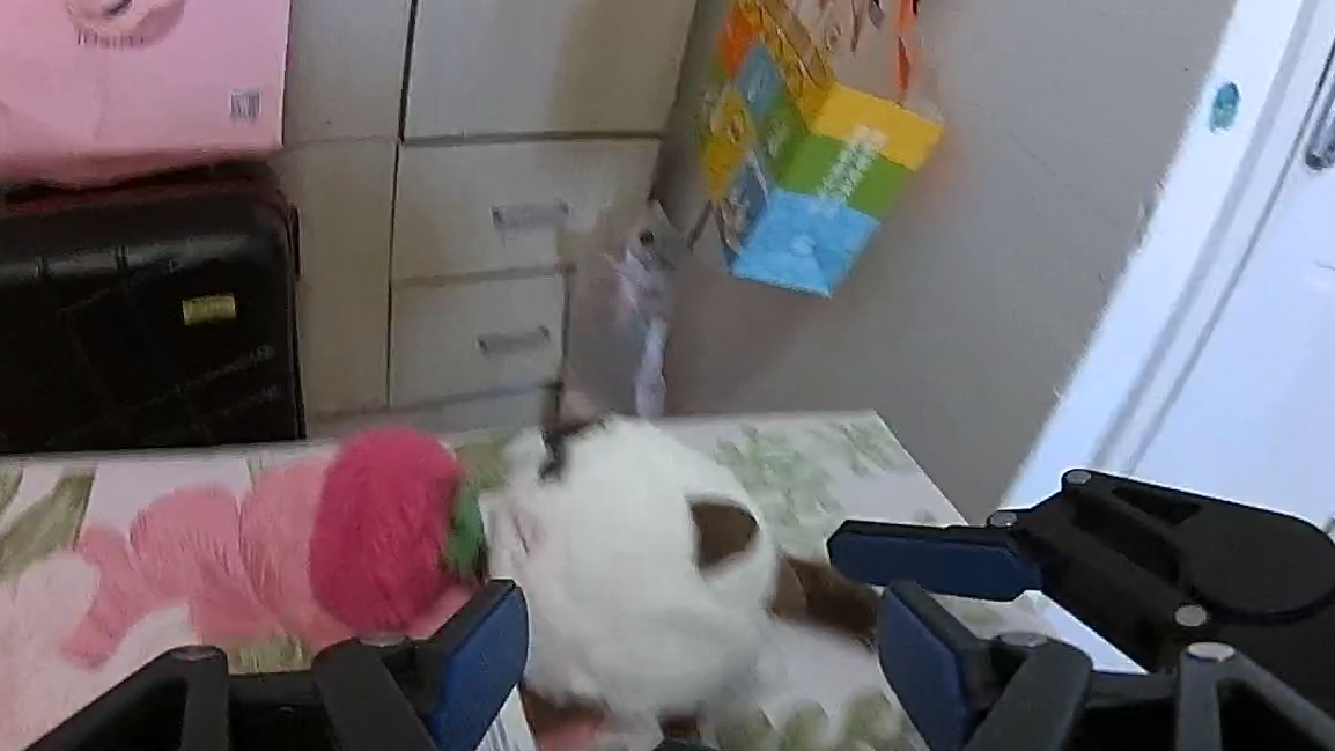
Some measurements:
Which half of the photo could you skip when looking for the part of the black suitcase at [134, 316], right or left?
right
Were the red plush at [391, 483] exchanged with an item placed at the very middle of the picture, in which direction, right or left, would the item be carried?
left
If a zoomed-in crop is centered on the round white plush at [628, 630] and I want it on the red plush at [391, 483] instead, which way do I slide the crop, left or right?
left
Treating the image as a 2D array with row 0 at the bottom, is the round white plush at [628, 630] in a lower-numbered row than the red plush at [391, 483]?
yes
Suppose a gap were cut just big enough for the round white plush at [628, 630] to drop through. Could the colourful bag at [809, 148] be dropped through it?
no
